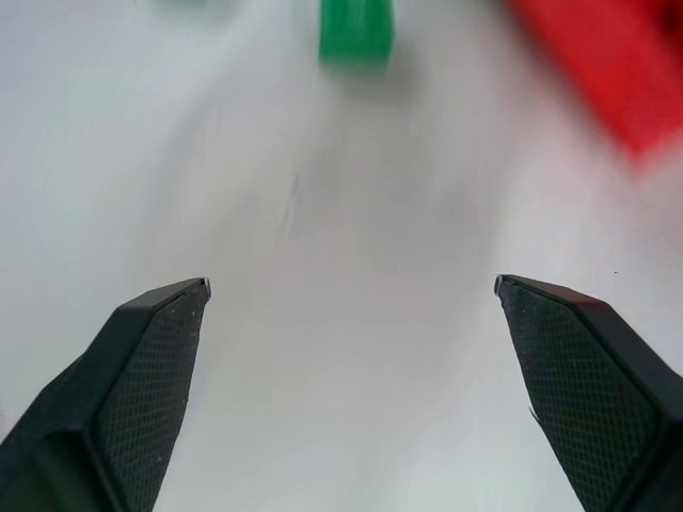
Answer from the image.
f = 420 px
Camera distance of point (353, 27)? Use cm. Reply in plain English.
Point (353, 27) sits 17.4 centimeters from the camera.
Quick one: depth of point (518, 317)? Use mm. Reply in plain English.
Point (518, 317) appears at a camera distance of 93 millimeters.
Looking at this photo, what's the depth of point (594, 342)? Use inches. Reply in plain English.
Point (594, 342) sits 2.6 inches from the camera.
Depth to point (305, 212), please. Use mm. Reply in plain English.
Point (305, 212) is at a depth of 171 millimeters.
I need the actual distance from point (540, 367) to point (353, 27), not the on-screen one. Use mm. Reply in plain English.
From point (540, 367) to point (353, 27) it is 152 millimeters.
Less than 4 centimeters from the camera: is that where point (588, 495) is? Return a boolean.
false
